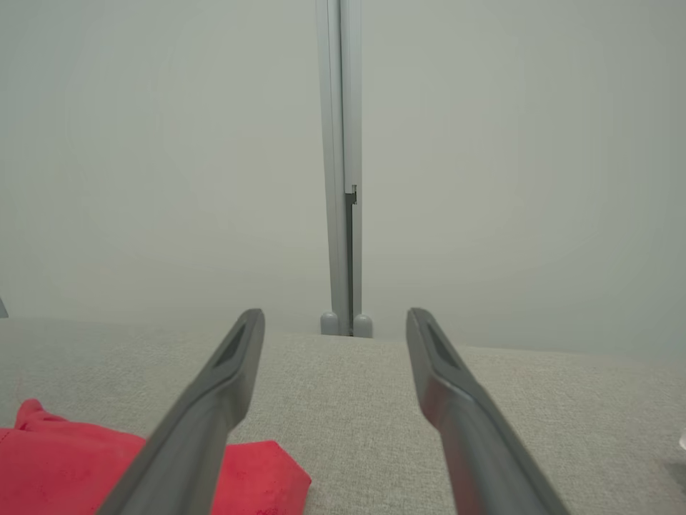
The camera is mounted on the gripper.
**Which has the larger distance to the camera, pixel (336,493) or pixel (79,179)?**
Pixel (79,179)

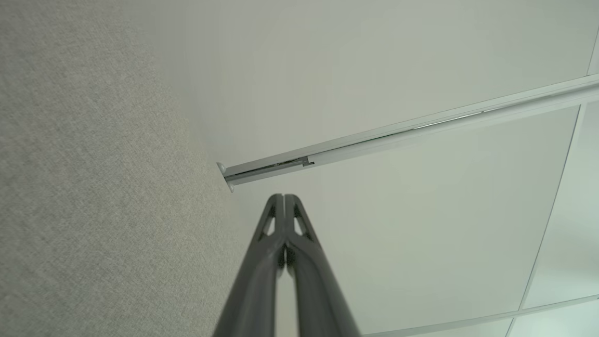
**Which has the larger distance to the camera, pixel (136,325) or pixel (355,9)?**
Pixel (355,9)

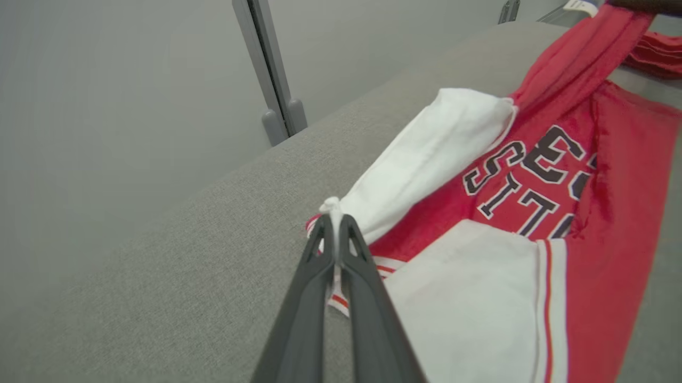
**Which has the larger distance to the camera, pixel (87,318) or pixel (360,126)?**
Pixel (360,126)

